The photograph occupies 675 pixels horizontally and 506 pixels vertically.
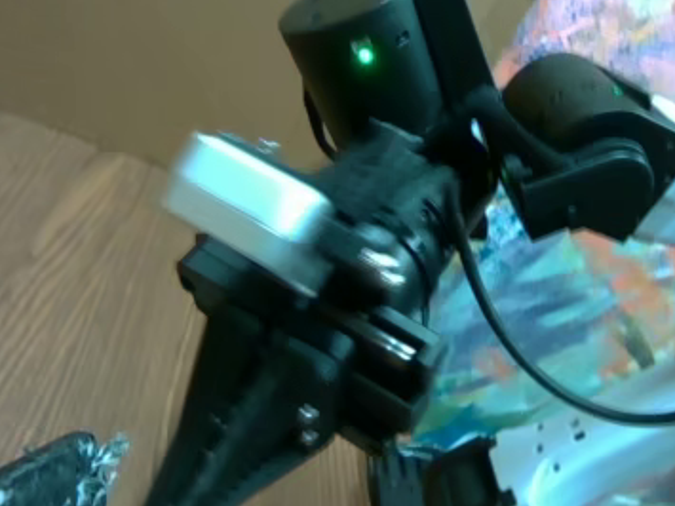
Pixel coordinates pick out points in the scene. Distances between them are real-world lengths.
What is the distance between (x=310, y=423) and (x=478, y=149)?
0.136 metres

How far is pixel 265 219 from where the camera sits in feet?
0.523

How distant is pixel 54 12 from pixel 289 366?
0.725 metres

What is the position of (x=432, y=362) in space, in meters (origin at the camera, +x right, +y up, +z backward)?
(0.032, -0.037, -0.207)

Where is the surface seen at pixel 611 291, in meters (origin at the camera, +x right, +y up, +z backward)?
(0.500, -0.071, -1.077)

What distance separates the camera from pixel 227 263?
22.1 cm

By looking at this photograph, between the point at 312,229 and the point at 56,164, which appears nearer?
the point at 312,229

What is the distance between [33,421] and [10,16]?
0.501m

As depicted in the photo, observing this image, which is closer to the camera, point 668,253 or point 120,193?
point 120,193

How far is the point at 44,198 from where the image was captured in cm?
74.3

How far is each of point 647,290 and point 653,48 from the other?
1.480 ft

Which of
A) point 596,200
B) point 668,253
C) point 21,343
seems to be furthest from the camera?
point 668,253

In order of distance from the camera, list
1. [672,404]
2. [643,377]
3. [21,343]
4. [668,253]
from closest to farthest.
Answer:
1. [672,404]
2. [643,377]
3. [21,343]
4. [668,253]

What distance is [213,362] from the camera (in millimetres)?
208

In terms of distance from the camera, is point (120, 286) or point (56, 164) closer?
point (120, 286)

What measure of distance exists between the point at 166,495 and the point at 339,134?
14.8 centimetres

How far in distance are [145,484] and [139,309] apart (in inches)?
8.00

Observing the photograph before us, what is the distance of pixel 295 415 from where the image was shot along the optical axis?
0.204m

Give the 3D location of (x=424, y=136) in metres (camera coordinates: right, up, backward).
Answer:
(0.037, 0.049, -0.258)

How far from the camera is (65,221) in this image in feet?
2.385

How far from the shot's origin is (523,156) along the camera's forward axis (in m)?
0.247

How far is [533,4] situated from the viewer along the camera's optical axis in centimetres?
77.7

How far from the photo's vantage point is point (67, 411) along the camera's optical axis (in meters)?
0.546
